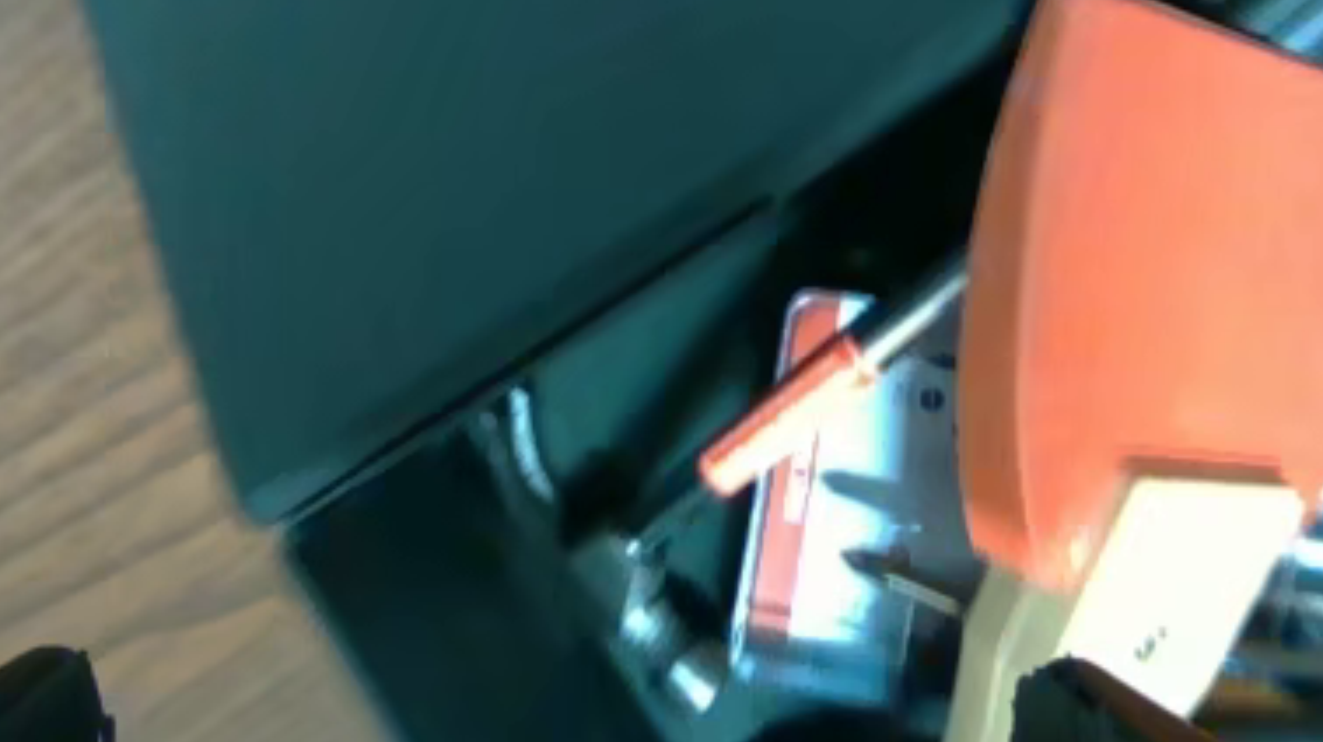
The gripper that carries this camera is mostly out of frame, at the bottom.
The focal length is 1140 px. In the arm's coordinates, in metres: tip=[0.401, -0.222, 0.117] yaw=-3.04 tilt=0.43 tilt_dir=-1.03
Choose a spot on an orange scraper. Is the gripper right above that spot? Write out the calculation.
Orange scraper: at (1240, 215)
Spot straight below the gripper: (673, 471)
Offset right in the picture ≈ 0.074 m
Offset up in the picture ≈ 0.045 m
Picture right, in the arm's axes = (cos(yaw), sin(yaw)) = (cos(-3.04), sin(-3.04)) = (-0.995, -0.101)
Picture up, in the arm's axes = (-sin(yaw), cos(yaw)) = (0.101, -0.995)
Move = offset right * picture right + offset up * picture up = 0.074 * (-0.995, -0.101) + 0.045 * (0.101, -0.995) = (-0.069, -0.052) m
Target = tip + move = (0.401, -0.222) + (-0.069, -0.052) = (0.332, -0.274) m
Distance to move = sqrt((-0.069)^2 + (-0.052)^2) = 0.086 m
Lined up (within 0.02 m)? 0.086 >= 0.02, so no
